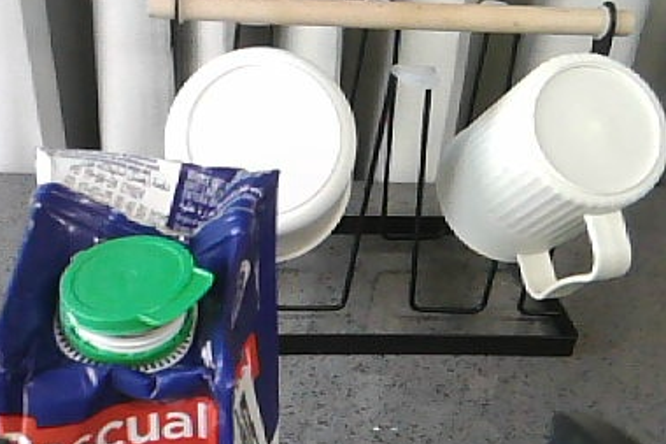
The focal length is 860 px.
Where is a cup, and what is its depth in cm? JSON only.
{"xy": [545, 169], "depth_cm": 37.9}
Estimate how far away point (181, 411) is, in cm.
19.3
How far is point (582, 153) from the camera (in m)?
0.385
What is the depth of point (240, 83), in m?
0.380
